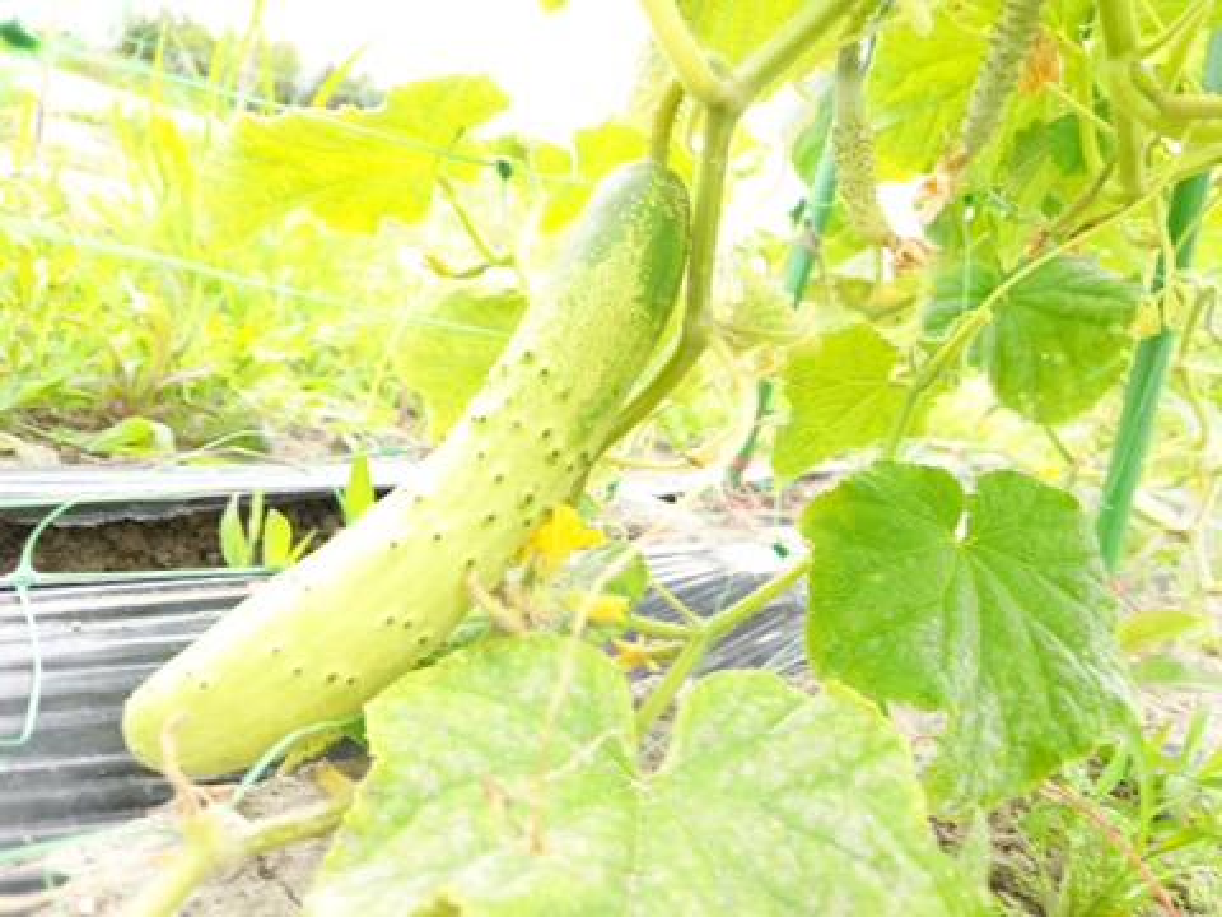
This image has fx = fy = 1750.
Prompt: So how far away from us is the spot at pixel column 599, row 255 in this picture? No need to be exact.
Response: 511 millimeters.

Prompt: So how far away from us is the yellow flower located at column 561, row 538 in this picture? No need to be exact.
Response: 509 millimeters.

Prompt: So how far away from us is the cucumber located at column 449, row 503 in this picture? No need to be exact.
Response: 493 millimeters.

